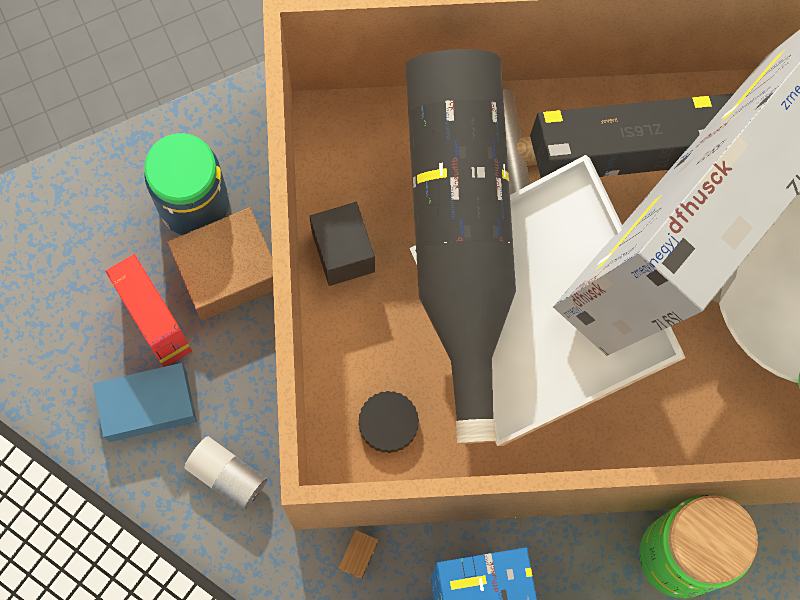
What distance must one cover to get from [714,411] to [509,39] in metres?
0.358

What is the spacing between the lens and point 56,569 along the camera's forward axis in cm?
130.2

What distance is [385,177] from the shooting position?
140.2 centimetres

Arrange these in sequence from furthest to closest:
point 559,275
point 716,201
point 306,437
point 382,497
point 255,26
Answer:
point 255,26
point 306,437
point 559,275
point 382,497
point 716,201

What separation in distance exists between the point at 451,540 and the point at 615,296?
30.2cm

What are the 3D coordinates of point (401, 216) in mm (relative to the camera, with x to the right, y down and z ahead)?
(1, -73, 1393)

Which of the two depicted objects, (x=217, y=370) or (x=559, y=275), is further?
(x=217, y=370)

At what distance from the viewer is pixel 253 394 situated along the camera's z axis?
4.449 feet

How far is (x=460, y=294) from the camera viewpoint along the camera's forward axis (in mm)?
1212

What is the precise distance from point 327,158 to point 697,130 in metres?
0.325

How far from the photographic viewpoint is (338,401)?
53.24 inches

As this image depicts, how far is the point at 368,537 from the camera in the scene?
1.312 meters

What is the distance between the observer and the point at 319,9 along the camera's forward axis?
1.259 meters

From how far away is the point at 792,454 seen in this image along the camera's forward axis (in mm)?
1345

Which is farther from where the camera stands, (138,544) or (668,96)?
(668,96)

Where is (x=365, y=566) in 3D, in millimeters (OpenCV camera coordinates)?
(-28, 217, 1306)

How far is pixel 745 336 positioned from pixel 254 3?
1310mm
